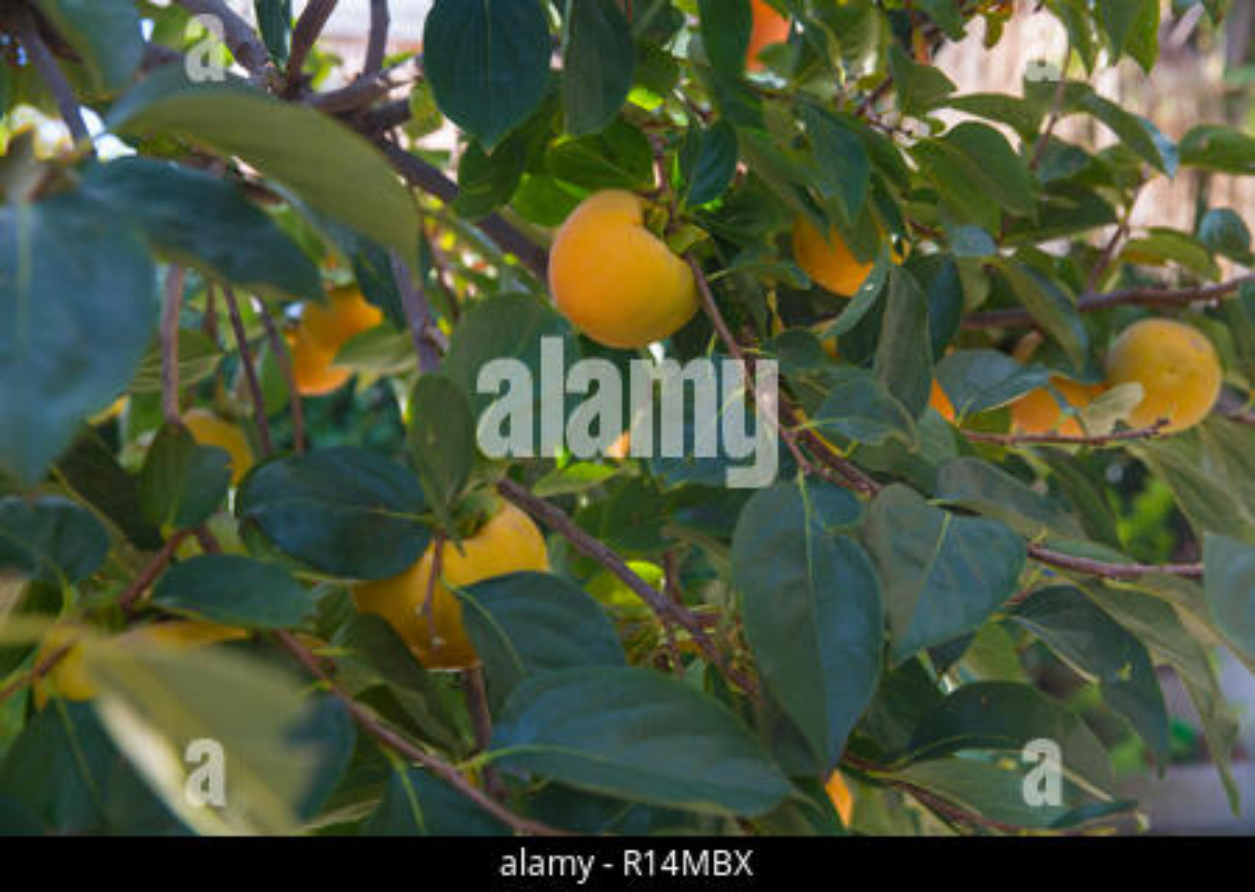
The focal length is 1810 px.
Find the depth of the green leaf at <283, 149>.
24.1 inches
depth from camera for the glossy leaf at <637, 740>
26.4 inches
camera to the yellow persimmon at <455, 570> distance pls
31.8 inches
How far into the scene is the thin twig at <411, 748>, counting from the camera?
26.7 inches
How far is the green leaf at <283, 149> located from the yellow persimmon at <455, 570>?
10.0 inches
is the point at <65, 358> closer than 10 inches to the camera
no
